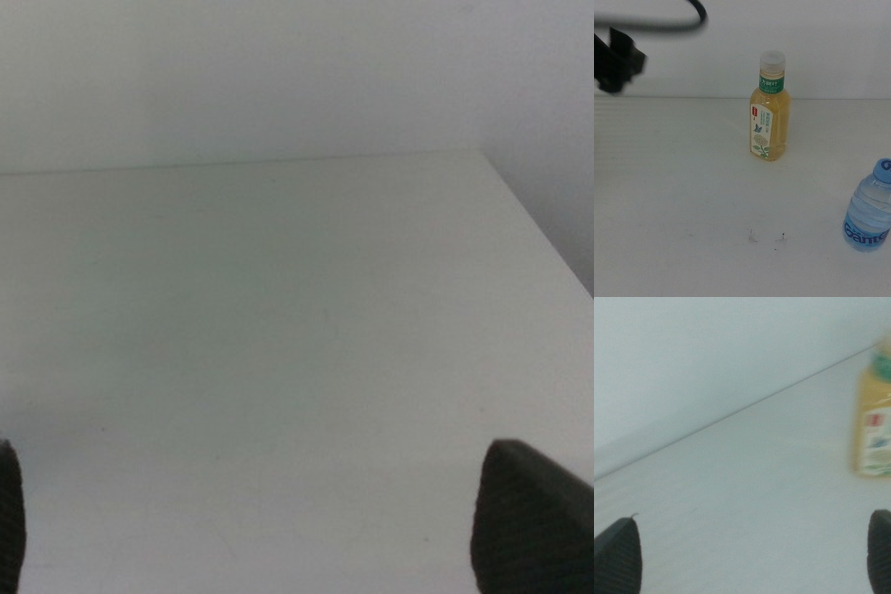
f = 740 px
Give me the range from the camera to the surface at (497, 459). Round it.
approx. 11 centimetres
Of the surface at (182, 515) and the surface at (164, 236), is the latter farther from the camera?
yes
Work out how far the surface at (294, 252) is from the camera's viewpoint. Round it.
approx. 50 centimetres
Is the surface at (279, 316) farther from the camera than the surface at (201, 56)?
no
